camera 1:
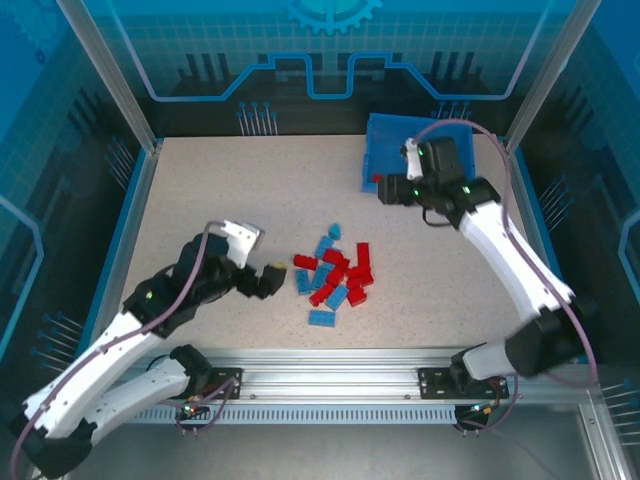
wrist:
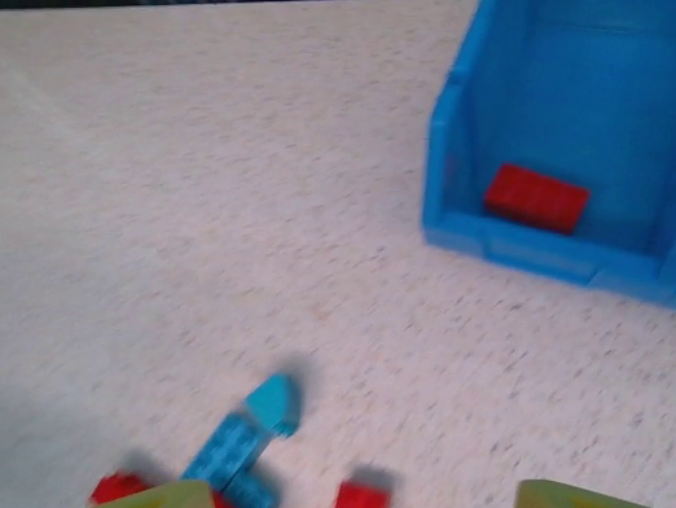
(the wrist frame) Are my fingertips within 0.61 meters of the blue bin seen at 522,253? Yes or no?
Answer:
yes
